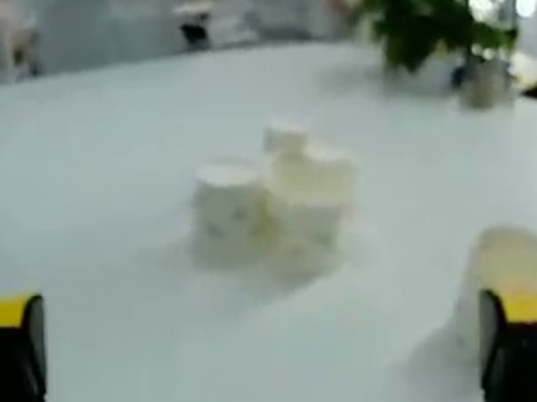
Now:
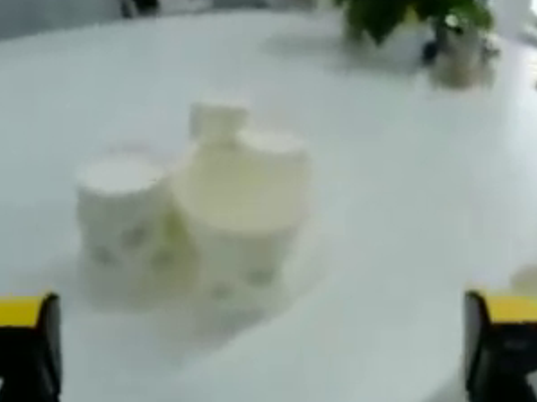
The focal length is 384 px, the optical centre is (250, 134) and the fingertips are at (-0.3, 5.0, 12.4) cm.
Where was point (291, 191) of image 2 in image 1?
[344, 184]
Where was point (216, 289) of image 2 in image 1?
[292, 249]
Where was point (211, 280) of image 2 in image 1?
[289, 243]
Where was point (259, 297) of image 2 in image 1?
[321, 255]
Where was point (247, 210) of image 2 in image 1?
[314, 194]
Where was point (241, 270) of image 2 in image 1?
[311, 233]
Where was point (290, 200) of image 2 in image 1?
[344, 188]
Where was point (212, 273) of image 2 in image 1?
[290, 237]
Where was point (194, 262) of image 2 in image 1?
[276, 233]
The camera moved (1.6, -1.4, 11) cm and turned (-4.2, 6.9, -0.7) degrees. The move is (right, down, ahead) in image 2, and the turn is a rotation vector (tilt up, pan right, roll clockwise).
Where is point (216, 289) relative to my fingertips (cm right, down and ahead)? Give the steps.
In image 1: (292, 249)
Lens distortion: small
Corrected for the turn = (292, 249) rotated by (4.2, -6.9, 0.7) degrees = (244, 219)
Disparity in y = 219 - 289 = -70 px
Pixels from centre = 219 - 134 = 85 px
Depth = (focal length * move down - pixels from centre * move ahead) / disparity = (384 * (-1.4) - 85 * 11) / (-70) = (-537.6 - 935) / (-70) = -1472.6 / (-70) = 21.0 cm
Right of the camera ~ -2.0 cm
Down from the camera ~ 9.0 cm
From the fingertips = (right, down, depth) - fingertips = (-2.0, 9.0, 21.0) - (-0.3, 5.0, 12.4) = (-1.7, 4.0, 8.6) cm
Would the fingertips close on that exact spot? no
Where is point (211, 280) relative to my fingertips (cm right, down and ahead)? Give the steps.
In image 1: (289, 243)
Lens distortion: small
Corrected for the turn = (289, 243) rotated by (4.2, -6.9, 0.7) degrees = (241, 213)
Disparity in y = 213 - 280 = -67 px
Pixels from centre = 213 - 134 = 79 px
Depth = (focal length * move down - pixels from centre * move ahead) / disparity = (384 * (-1.4) - 79 * 11) / (-67) = (-537.6 - 869) / (-67) = -1406.6 / (-67) = 21.0 cm
Right of the camera ~ -2.3 cm
Down from the camera ~ 8.5 cm
From the fingertips = (right, down, depth) - fingertips = (-2.3, 8.5, 21.0) - (-0.3, 5.0, 12.4) = (-2.0, 3.5, 8.6) cm
Would the fingertips close on that exact spot? no
